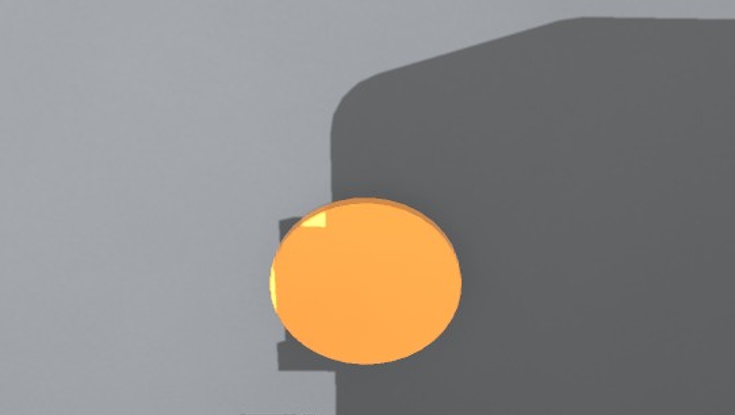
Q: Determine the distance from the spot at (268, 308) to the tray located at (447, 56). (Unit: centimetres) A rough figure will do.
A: 4
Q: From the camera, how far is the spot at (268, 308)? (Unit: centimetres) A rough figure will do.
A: 11
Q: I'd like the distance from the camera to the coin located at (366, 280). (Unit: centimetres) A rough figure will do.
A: 10
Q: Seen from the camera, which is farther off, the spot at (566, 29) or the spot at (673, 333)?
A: spot at (673, 333)
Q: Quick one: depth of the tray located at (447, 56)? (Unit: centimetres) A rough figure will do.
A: 9
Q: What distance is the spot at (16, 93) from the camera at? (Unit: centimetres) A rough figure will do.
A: 9
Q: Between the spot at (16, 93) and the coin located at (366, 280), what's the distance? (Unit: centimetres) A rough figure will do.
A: 5
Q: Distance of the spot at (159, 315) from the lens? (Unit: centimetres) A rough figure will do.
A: 11
